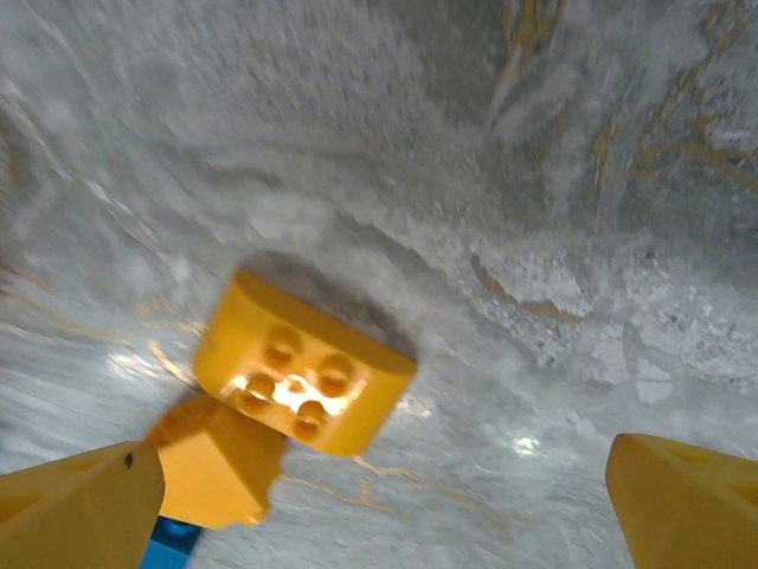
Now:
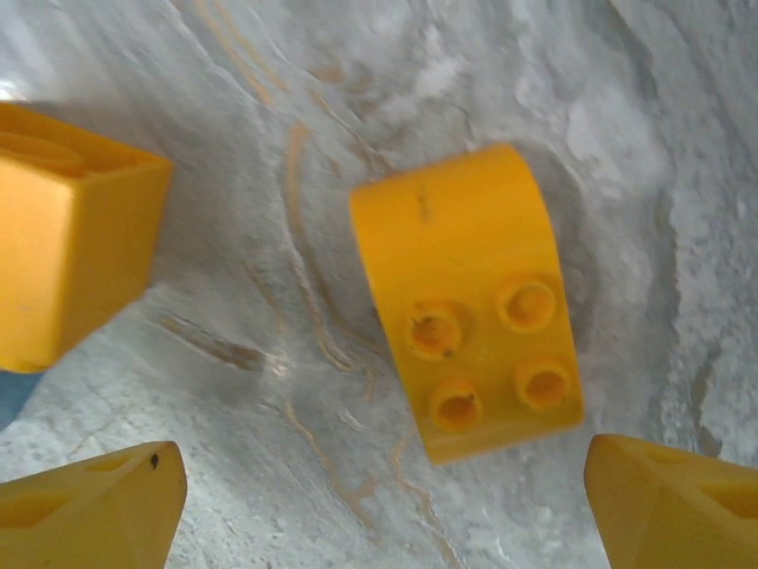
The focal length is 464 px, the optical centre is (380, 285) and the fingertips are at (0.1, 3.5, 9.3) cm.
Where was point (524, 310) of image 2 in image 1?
[282, 352]
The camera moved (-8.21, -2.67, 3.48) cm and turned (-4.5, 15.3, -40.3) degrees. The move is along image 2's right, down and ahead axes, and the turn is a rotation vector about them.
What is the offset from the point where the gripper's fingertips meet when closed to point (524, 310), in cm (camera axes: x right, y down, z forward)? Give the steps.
Same point in image 1: (282, 352)
Lens distortion: small
Corrected for the turn = (282, 352) rotated by (4.5, -15.3, 40.3) degrees = (142, 191)
Parallax in x = 142 - 524 = -382 px
Pixels from centre = 142 - 380 = -238 px
Depth = (focal length * move right - pixels from centre * move ahead) / parallax = (464 * (-8.21) - (-238) * 3.48) / (-382) = (-3809.44 - (-828.24)) / (-382) = -2981.2 / (-382) = 7.8 cm
Right of the camera = (x - centre x) * depth / focal length = (524 - 380) * 7.8 / 464 = 2.4 cm
Down from the camera = (y - centre y) * depth / focal length = (310 - 285) * 7.8 / 464 = 0.4 cm
Offset = (right, down, depth) - fingertips = (2.4, 0.4, 7.8) - (0.1, 3.5, 9.3) = (2.3, -3.1, -1.5) cm
If I closed now, would that point be between the fingertips? no
